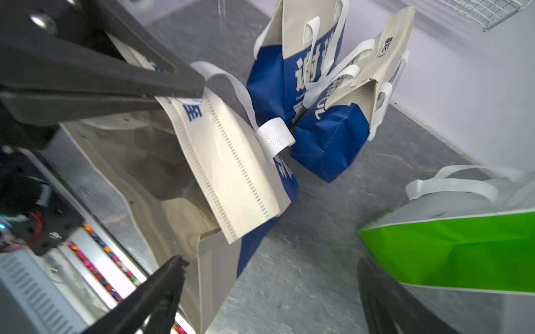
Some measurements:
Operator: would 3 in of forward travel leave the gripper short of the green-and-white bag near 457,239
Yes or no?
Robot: yes
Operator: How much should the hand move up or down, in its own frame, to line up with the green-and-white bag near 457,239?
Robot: down by 4.1 in
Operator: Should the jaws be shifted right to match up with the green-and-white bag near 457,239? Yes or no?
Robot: yes
